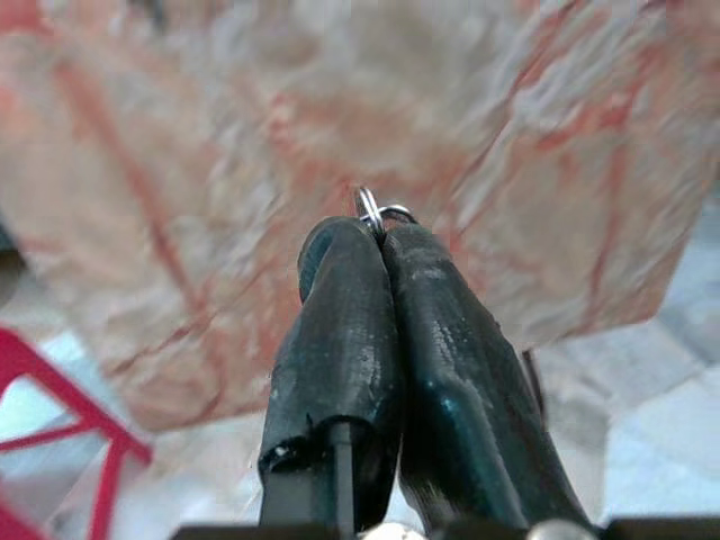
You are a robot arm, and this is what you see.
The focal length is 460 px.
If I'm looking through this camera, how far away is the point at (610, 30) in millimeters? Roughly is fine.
Around 470 mm
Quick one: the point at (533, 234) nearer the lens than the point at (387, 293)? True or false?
False
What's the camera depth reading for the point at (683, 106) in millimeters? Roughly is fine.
Around 541 mm
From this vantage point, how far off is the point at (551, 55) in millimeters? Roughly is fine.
Around 472 mm
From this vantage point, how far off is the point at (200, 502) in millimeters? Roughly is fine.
Around 842 mm
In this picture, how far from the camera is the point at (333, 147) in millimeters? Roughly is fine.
Around 480 mm
